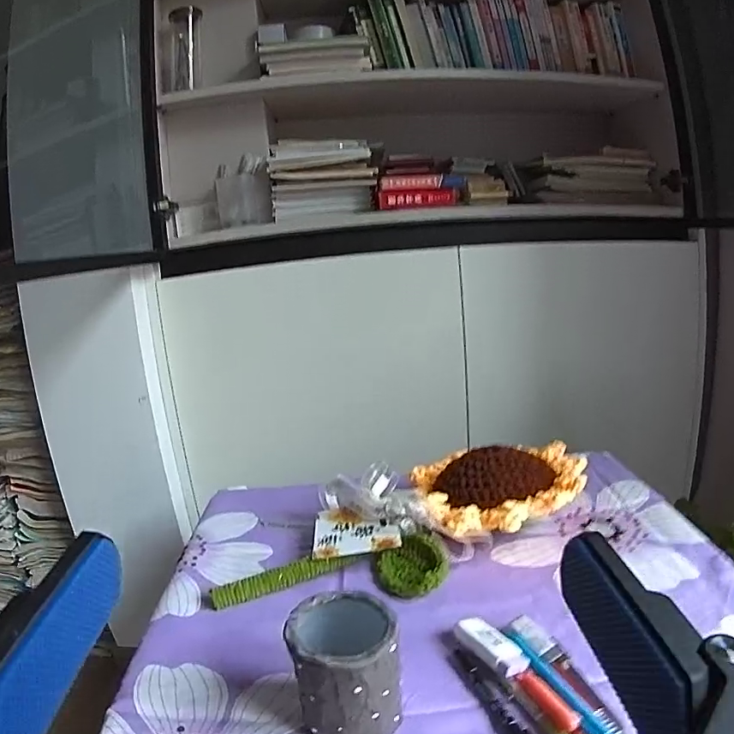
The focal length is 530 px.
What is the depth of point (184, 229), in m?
0.915
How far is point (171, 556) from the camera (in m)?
0.923
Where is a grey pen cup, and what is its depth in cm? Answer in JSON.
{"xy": [342, 636], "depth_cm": 32.3}
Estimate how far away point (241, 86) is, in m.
0.804
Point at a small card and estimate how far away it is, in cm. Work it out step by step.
Location: (342, 532)
Edges: (314, 535), (397, 525)
Span in the image = sqrt((397 - 314)^2 + (535 - 525)^2) = 84 px
Real span ≈ 8.9 cm
Depth = focal length * real span / span in the image = 530 * 8.9 / 84 = 56.2 cm
